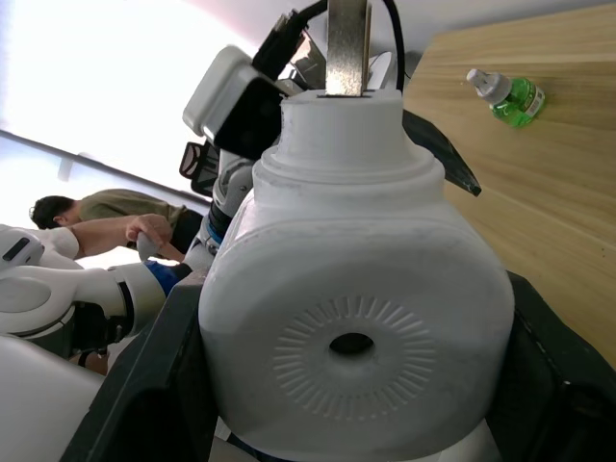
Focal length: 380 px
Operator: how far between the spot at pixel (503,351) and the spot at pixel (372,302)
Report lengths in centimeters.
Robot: 2.7 cm
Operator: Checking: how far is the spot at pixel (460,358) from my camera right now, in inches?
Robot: 2.6 in
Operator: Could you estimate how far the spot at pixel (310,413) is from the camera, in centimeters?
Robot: 7.4 cm
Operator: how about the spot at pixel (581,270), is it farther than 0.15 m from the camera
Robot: Yes
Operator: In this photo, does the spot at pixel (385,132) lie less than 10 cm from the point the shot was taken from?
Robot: Yes
